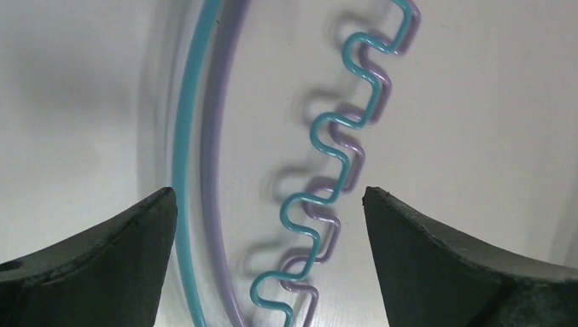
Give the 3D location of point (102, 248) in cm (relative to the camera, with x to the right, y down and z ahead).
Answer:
(-4.4, 2.0, 8.6)

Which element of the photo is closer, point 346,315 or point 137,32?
point 137,32

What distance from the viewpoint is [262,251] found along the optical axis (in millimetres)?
216

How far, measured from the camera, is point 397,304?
0.115 meters

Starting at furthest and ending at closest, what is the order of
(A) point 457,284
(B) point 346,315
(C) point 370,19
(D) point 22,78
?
(B) point 346,315 → (C) point 370,19 → (D) point 22,78 → (A) point 457,284

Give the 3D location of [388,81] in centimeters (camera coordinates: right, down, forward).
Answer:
(6.4, -5.3, 23.6)

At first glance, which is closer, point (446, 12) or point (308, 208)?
point (308, 208)

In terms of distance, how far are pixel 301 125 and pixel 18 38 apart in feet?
0.446

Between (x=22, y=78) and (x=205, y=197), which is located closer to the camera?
(x=22, y=78)

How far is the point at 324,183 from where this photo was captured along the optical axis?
228 mm

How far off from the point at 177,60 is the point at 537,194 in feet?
1.247

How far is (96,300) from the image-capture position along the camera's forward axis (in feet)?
0.270

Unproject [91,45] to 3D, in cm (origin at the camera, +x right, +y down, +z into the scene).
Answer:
(-8.1, -4.8, 14.5)

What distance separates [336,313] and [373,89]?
15.8 cm

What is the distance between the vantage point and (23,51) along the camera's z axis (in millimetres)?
134

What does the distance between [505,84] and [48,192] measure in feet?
1.077

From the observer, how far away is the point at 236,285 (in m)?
0.213

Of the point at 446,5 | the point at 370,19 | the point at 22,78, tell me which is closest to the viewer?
the point at 22,78

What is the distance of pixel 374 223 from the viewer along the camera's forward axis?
13.8cm

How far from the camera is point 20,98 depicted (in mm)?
137

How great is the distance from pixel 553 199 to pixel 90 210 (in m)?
0.443

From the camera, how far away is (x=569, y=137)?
385 millimetres

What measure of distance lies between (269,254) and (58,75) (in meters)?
0.143
